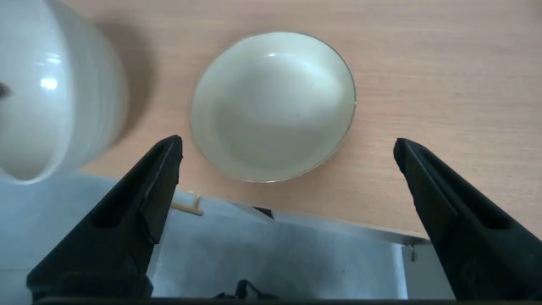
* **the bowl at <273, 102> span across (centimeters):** 14.5
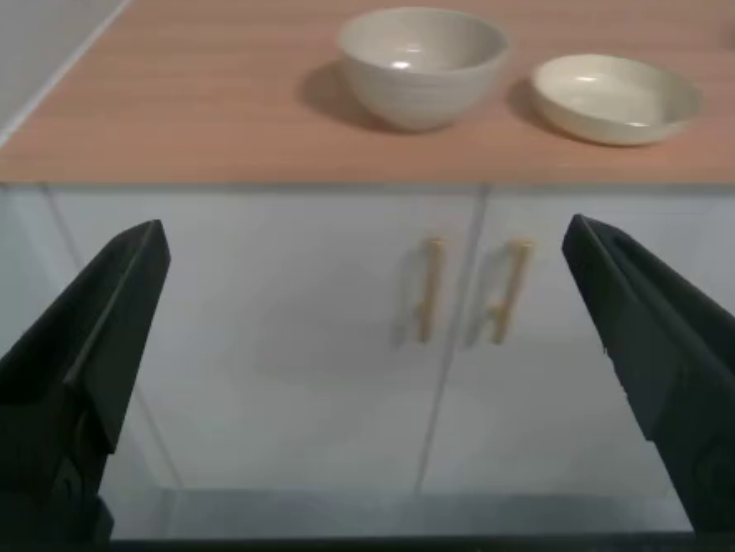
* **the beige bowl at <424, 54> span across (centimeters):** 11.8
